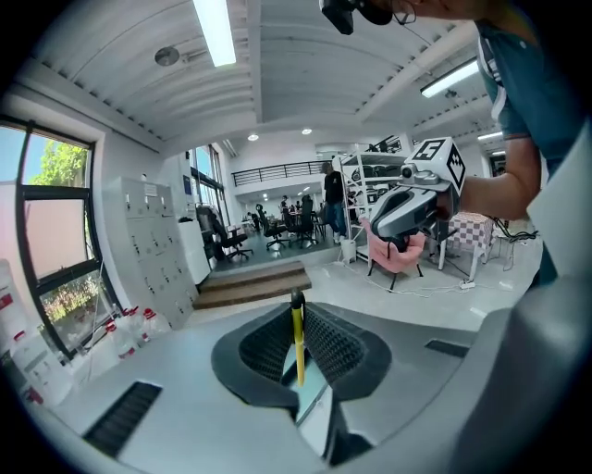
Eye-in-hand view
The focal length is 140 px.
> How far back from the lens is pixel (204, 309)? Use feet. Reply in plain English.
In this image, the depth of pixel (204, 309) is roughly 7.0 feet.
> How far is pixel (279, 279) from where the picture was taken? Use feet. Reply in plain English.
The camera sees pixel (279, 279) at a depth of 9.3 feet.
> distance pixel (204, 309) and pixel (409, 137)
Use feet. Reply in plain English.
Pixel (409, 137) lies at a distance from pixel (204, 309) of about 23.7 feet.
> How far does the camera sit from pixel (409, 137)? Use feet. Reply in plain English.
From the lens, pixel (409, 137) is about 10.8 feet away.
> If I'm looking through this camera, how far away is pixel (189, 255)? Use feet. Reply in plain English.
The depth of pixel (189, 255) is 7.6 feet.
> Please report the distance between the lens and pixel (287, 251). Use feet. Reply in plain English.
Seen from the camera, pixel (287, 251) lies at a depth of 12.7 feet.
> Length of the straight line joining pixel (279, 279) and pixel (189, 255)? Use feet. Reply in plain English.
The direct distance between pixel (279, 279) and pixel (189, 255) works out to 6.3 feet.
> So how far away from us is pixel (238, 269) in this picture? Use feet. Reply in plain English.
In camera coordinates, pixel (238, 269) has a depth of 10.2 feet.
